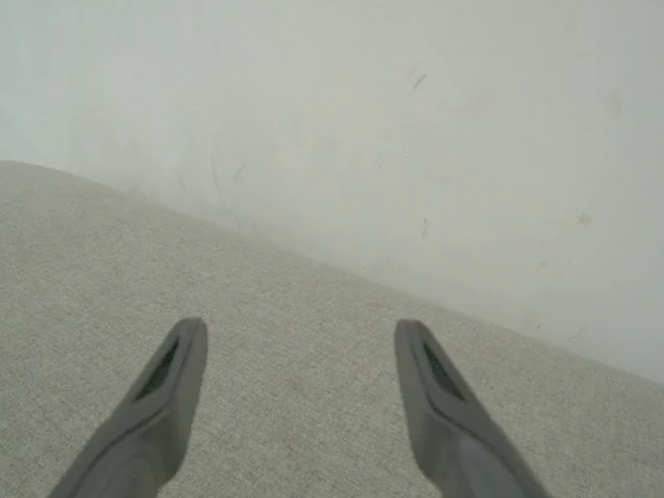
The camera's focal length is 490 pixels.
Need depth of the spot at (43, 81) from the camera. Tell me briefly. The z-distance from the camera to the spot at (43, 81) is 0.707 meters.
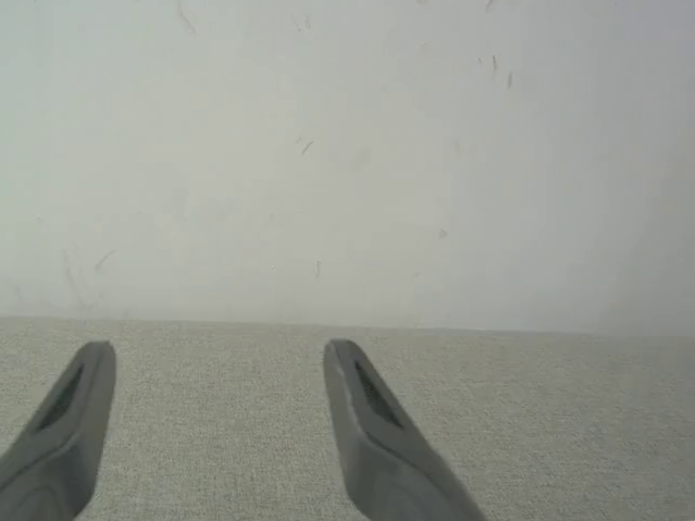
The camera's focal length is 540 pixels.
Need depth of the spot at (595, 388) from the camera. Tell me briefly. The z-distance from the camera to the spot at (595, 388) is 0.412 meters.
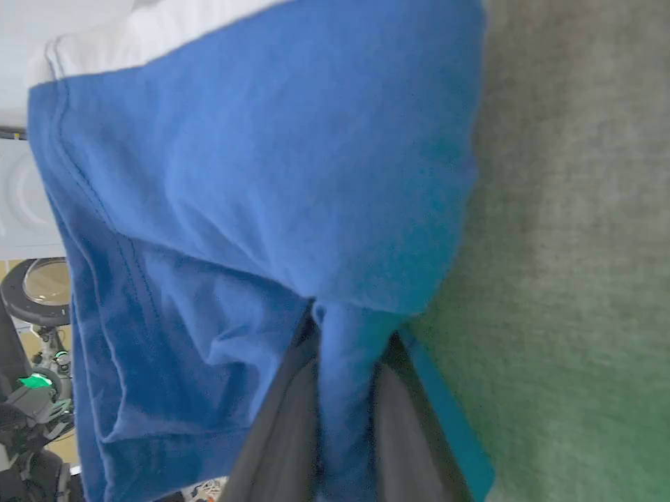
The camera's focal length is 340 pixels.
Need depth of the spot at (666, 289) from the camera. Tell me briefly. The z-distance from the camera to the spot at (666, 289) is 0.058 meters.
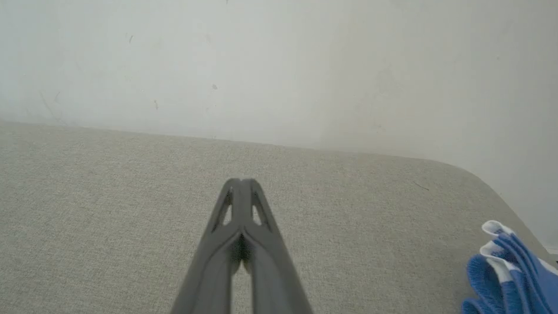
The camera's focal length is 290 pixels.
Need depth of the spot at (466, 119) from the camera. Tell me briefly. The z-distance from the camera to the spot at (466, 119) is 0.552 meters.
